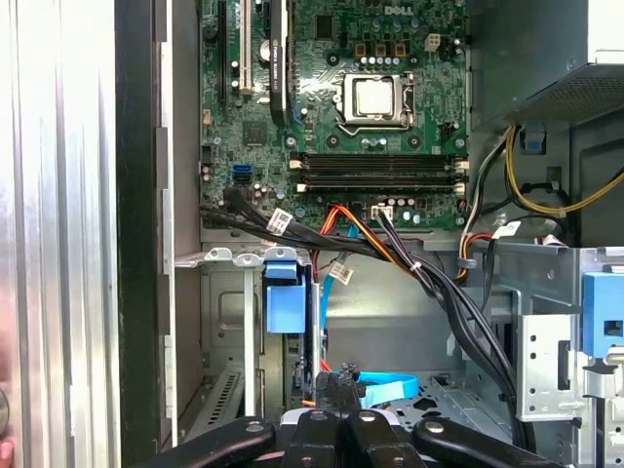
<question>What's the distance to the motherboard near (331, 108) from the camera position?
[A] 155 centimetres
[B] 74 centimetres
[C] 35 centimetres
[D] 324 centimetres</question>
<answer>[C]</answer>
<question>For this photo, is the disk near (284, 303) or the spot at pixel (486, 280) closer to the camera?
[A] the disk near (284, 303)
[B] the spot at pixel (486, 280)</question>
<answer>[A]</answer>
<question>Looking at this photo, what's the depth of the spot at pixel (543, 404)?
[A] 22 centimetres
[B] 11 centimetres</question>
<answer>[A]</answer>
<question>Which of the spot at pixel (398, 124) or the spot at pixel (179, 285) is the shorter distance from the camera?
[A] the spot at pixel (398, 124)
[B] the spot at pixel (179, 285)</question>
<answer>[B]</answer>
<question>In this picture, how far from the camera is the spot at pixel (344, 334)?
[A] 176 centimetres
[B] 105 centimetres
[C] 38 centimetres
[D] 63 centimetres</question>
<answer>[C]</answer>
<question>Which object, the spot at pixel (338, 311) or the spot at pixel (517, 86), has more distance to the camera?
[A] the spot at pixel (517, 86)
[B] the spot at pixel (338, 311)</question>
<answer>[B]</answer>
